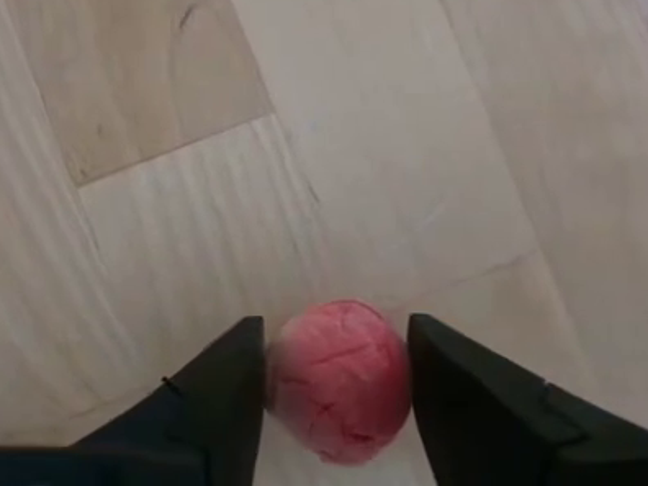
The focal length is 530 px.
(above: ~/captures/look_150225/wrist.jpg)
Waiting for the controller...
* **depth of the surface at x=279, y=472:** 12 cm
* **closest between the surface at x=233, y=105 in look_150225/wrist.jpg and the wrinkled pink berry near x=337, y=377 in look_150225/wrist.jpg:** the wrinkled pink berry near x=337, y=377 in look_150225/wrist.jpg
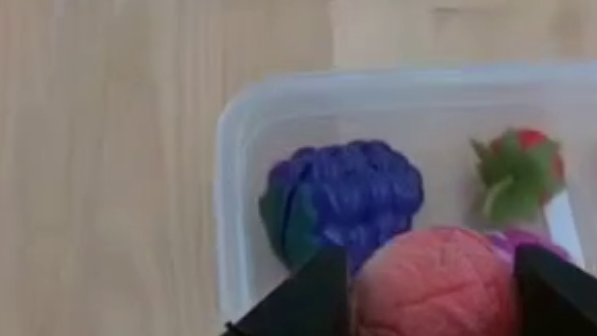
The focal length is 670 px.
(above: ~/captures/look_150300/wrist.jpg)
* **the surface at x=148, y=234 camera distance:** 25 cm
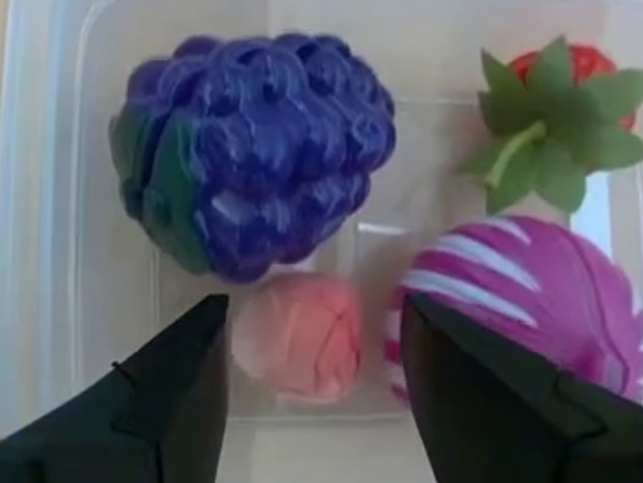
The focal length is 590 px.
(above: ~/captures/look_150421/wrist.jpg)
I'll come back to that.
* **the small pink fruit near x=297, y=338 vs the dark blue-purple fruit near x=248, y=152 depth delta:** 2 cm
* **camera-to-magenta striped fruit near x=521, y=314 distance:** 11 cm
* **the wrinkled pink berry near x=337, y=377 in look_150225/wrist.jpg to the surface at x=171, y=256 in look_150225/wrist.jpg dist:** 5 cm
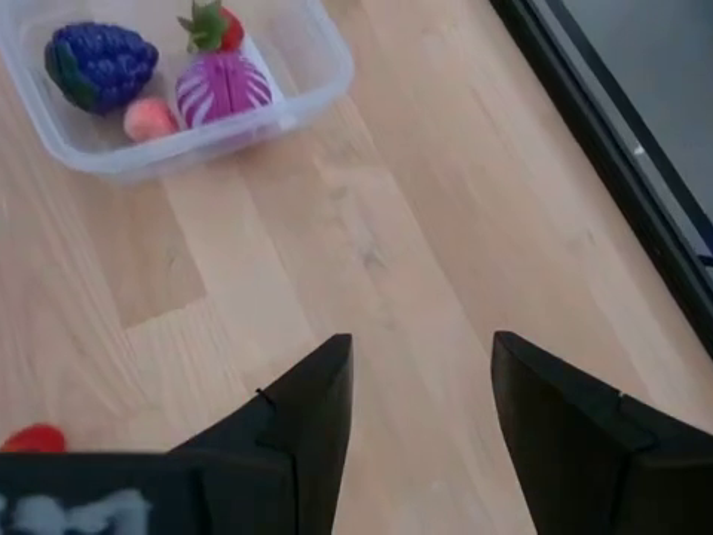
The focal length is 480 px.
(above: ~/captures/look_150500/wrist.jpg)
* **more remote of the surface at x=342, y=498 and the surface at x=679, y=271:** the surface at x=679, y=271
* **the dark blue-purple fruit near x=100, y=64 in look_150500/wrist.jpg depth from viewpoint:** 27 cm
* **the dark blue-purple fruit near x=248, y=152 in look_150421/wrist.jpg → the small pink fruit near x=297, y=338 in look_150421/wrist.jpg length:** 4 cm
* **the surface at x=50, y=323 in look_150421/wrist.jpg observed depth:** 13 cm
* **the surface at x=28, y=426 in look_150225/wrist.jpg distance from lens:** 11 cm
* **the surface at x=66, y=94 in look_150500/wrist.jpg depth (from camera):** 27 cm
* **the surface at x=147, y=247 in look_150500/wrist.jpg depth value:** 28 cm
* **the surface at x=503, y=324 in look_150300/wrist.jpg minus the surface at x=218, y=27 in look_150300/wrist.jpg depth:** -20 cm
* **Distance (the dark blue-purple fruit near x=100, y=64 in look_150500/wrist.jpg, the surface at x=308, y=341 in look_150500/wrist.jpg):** 19 cm
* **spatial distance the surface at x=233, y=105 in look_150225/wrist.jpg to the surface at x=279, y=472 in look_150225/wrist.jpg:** 8 cm
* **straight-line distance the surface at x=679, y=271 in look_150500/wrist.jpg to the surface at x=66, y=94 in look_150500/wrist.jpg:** 41 cm
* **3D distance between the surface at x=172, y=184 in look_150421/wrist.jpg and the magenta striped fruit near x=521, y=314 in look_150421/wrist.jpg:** 7 cm
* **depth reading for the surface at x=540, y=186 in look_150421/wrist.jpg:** 14 cm
